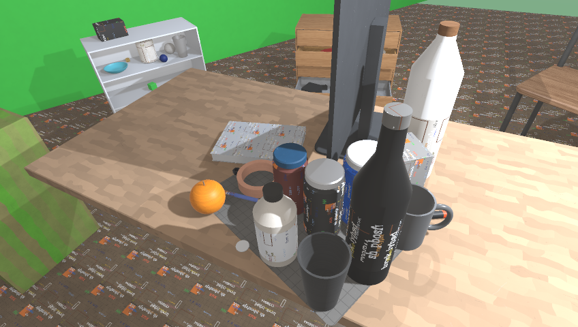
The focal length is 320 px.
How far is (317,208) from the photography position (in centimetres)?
52.3

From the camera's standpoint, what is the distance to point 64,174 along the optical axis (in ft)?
2.463

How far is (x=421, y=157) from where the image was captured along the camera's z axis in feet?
1.817

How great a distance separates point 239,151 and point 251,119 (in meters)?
0.175

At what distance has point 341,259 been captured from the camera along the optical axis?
461 millimetres

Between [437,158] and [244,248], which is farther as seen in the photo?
[437,158]

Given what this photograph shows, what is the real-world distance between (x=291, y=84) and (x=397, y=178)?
2.379 m

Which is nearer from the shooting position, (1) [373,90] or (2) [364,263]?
(2) [364,263]

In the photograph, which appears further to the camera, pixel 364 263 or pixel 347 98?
pixel 347 98

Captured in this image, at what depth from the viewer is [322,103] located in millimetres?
949

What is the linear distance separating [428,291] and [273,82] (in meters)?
2.406

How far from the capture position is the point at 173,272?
138.0 centimetres

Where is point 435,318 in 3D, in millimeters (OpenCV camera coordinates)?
(214, 227, 471)

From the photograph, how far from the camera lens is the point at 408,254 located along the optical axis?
0.554 meters

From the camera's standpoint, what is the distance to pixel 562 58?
66.32 inches

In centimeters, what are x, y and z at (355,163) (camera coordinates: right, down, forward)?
(10.5, 0.1, 50.8)

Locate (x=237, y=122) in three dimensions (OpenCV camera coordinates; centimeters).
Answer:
(-13.6, -10.9, 84.8)

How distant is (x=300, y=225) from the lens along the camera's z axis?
1.997 feet

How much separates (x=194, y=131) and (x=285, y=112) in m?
0.260

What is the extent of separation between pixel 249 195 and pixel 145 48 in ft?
4.235

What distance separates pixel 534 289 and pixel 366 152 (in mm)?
333
